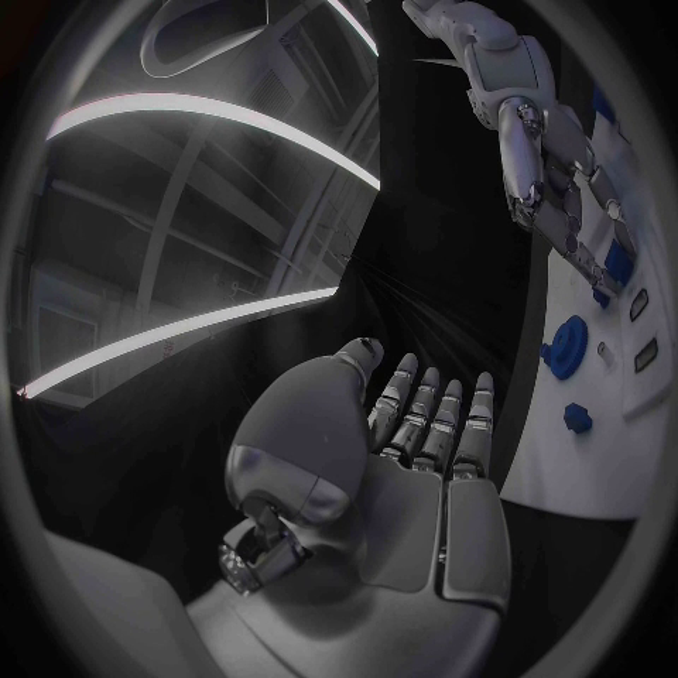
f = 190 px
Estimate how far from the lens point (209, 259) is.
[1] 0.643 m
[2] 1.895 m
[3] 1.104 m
2
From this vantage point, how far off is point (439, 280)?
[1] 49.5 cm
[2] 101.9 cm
2
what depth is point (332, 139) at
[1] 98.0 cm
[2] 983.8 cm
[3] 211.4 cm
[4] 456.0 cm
3
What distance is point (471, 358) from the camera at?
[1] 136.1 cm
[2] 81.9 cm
2
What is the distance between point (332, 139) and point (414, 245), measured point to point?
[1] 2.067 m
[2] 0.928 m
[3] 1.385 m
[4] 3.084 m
1
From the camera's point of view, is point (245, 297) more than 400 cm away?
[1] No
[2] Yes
1
